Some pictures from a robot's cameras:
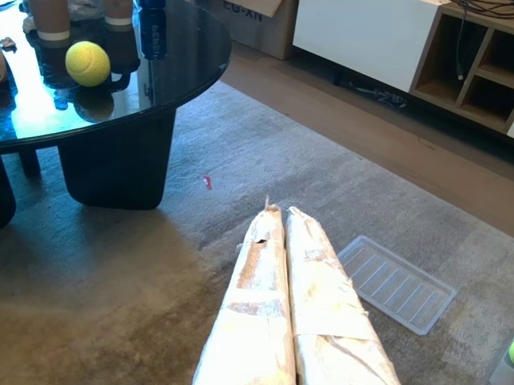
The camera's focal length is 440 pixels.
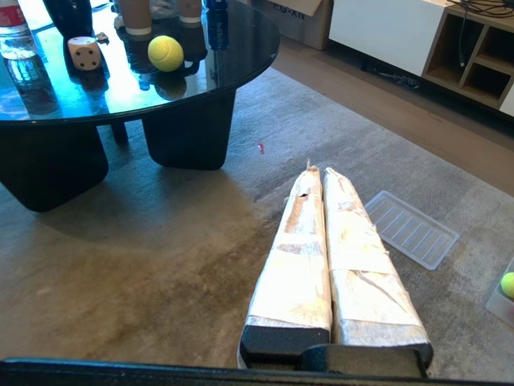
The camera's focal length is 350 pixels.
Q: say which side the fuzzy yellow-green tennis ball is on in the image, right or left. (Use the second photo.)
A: Left
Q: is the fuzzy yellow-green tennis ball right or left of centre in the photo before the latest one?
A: Left
